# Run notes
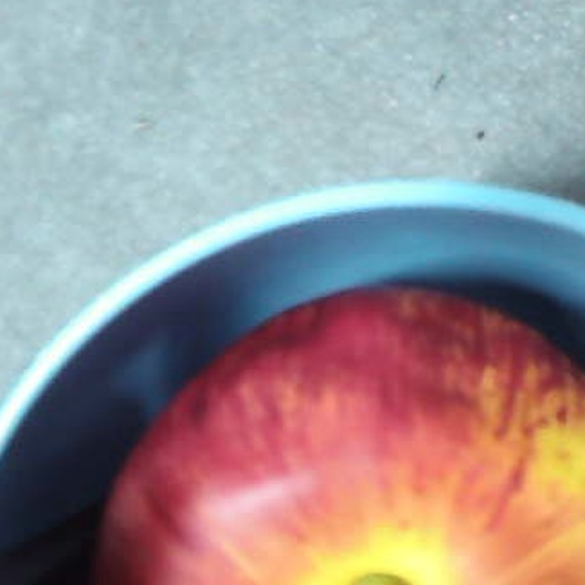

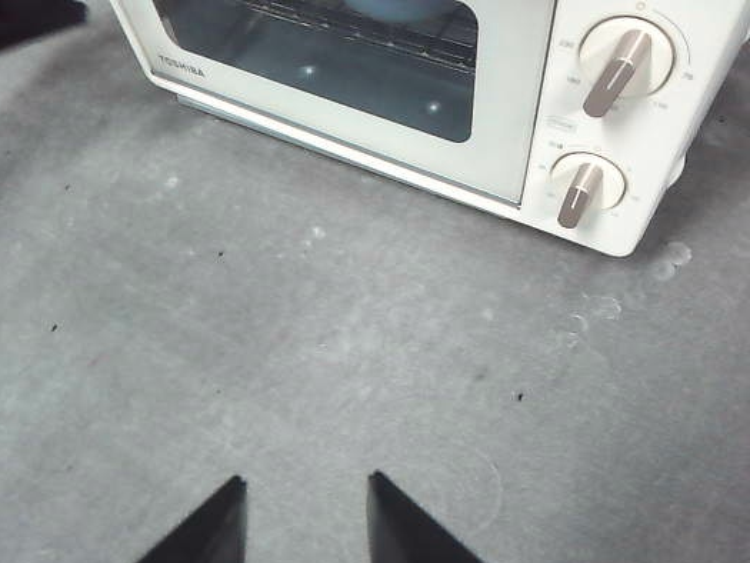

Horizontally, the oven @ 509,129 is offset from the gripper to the right.
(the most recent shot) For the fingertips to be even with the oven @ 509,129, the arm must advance 242 mm.
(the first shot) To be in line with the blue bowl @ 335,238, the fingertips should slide 7 mm left.
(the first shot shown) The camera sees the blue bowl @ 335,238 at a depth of 105 mm.
